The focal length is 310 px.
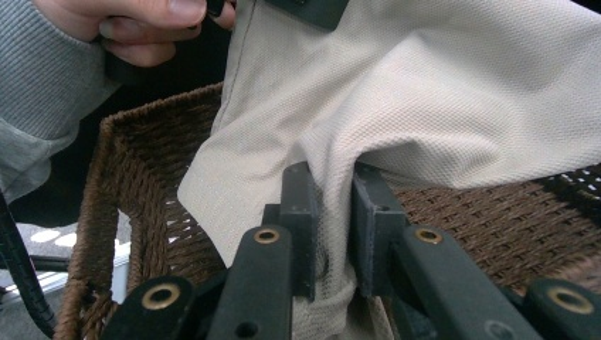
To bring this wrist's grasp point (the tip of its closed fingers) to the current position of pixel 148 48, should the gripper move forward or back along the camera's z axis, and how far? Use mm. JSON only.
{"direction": "forward", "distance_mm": 64}

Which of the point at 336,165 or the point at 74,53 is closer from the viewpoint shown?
the point at 336,165

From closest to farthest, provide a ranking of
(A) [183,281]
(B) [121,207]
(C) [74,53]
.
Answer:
(A) [183,281]
(C) [74,53]
(B) [121,207]

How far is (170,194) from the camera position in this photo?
0.349 m

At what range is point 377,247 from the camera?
7.7cm

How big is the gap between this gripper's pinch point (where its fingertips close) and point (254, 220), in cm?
3.6

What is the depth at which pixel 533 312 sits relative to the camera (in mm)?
55

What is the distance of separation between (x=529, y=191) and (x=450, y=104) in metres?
0.263

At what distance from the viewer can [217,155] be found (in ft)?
0.534

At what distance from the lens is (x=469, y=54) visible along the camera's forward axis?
97 millimetres

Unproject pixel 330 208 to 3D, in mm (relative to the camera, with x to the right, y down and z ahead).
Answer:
(9, 11, 86)

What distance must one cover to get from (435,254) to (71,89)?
20.8 centimetres

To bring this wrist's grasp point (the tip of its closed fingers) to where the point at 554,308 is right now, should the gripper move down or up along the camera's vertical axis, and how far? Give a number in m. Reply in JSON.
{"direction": "down", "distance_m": 0.017}

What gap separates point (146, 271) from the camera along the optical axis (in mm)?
235

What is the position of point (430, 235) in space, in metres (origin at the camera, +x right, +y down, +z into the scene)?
(0.031, 0.016, 0.072)

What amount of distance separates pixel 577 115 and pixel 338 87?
0.073 meters

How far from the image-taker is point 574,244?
0.799ft

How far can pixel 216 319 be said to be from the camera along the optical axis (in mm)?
48

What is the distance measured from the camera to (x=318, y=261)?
9.0 centimetres

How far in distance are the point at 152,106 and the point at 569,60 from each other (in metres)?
0.290

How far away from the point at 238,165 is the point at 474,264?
12.0 centimetres

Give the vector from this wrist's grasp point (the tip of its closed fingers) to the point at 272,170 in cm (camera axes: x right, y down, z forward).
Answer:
(-2.2, -0.6, 3.8)

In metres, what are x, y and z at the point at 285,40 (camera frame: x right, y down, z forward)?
(-0.006, -0.058, 0.139)

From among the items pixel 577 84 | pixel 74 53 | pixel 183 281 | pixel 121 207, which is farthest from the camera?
pixel 121 207

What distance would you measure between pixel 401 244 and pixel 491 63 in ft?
0.218

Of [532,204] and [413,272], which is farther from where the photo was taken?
[532,204]

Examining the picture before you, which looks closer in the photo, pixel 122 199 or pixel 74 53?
pixel 74 53
